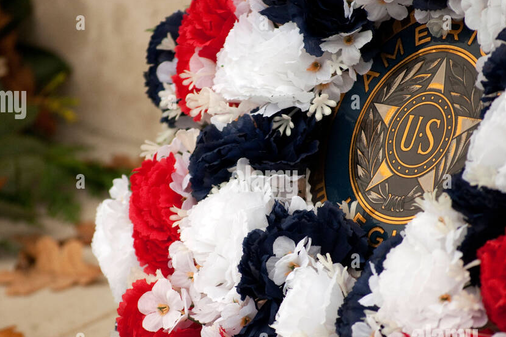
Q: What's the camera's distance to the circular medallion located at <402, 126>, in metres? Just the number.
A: 0.686
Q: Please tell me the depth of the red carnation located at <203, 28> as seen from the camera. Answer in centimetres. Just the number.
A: 75.9
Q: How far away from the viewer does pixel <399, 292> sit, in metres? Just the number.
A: 0.605
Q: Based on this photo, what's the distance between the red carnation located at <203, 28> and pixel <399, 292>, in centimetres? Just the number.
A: 26.6
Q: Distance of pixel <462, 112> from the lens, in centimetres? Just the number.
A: 65.7
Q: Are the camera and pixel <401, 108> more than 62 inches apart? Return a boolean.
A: False
